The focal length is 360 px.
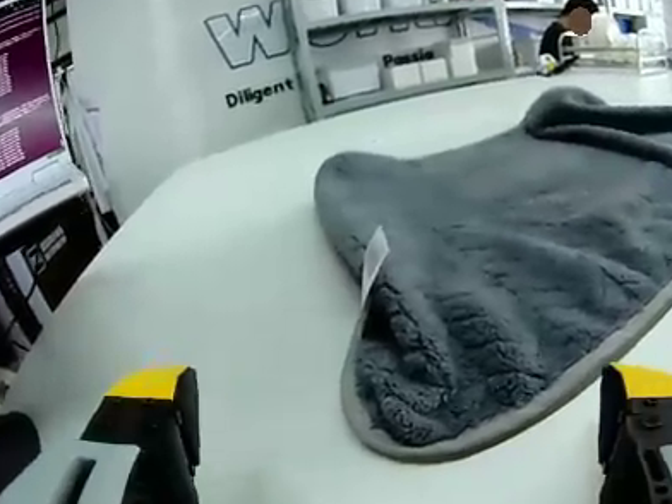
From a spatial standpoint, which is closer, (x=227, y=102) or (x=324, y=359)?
(x=324, y=359)

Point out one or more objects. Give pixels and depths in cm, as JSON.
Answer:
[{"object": "white bench", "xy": [235, 300], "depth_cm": 26.2}]

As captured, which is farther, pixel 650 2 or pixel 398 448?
pixel 650 2

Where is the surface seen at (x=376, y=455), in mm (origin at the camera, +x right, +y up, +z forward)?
(13, -80, 127)

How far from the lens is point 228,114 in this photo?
2.50 meters

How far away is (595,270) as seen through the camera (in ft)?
0.52

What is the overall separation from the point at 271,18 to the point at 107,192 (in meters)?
1.71

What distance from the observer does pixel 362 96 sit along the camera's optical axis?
2.26 meters

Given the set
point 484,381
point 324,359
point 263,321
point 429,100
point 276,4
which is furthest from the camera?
point 276,4

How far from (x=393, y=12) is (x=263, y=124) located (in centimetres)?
124.5

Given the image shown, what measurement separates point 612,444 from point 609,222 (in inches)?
6.98

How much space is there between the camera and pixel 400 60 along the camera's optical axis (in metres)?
2.62

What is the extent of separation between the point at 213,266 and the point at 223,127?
2493 mm

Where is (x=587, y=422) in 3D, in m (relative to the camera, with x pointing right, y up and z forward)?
(0.091, -0.069, 0.104)

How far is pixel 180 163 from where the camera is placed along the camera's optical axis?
2410 millimetres

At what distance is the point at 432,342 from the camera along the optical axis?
5.63 inches

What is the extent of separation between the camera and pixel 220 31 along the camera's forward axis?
223.4 centimetres

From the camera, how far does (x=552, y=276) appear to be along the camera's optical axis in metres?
0.17
